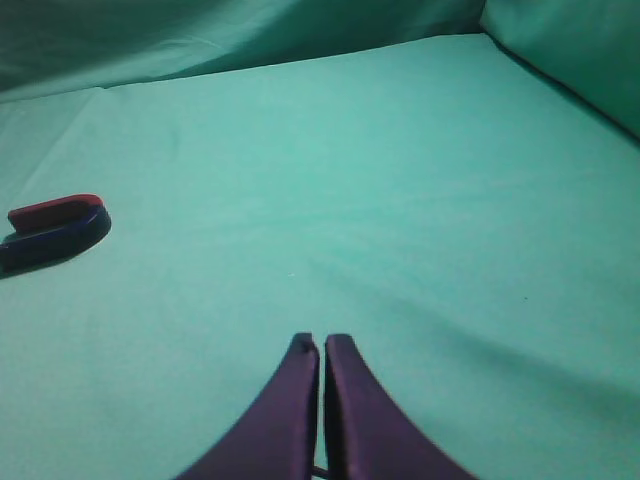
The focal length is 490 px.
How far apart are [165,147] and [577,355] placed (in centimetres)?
42.9

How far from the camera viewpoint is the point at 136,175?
0.48 meters

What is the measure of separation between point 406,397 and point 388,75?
0.45 m

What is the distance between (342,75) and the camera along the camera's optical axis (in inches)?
24.78

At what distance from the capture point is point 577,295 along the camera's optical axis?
30.6 cm

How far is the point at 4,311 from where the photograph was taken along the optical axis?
344mm

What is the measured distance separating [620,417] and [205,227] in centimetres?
30.4

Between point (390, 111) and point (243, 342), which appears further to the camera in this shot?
point (390, 111)

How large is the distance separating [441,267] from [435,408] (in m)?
0.11

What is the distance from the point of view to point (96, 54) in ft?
2.22

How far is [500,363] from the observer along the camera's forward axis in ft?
0.90

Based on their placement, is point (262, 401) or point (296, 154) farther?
point (296, 154)

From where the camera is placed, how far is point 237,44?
2.227ft

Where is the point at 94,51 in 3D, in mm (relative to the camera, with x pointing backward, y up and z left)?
(-674, 232, 310)

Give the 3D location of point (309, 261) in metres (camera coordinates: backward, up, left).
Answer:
(-0.356, -0.029, 0.009)

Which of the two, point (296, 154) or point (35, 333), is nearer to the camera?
point (35, 333)

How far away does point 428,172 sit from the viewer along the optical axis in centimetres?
43.3

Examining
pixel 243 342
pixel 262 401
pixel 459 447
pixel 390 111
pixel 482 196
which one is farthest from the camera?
pixel 390 111

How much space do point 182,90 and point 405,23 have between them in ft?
1.04

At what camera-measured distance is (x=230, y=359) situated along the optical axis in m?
0.29

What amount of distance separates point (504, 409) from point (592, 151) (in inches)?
10.77

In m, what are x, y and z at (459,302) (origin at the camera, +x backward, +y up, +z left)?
(-0.312, -0.051, -0.087)

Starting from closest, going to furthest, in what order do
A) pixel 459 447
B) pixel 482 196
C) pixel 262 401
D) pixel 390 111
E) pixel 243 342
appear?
pixel 262 401 < pixel 459 447 < pixel 243 342 < pixel 482 196 < pixel 390 111
